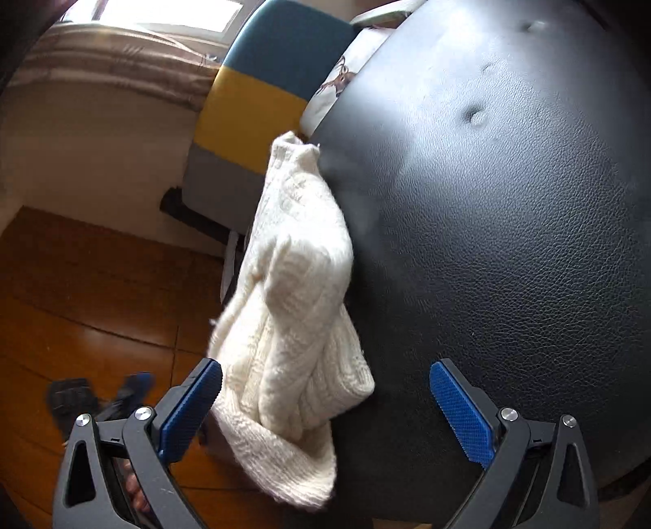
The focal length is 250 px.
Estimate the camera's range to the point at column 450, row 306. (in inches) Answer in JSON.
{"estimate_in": 4.7}
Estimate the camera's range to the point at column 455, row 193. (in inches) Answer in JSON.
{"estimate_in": 5.1}
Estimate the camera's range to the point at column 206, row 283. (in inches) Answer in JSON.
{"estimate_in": 60.4}
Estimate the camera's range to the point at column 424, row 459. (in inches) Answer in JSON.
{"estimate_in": 4.0}
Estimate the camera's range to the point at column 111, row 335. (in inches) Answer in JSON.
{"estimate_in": 40.2}
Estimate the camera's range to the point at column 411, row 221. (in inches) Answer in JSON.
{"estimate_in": 6.2}
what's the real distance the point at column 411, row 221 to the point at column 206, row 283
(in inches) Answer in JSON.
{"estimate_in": 63.3}
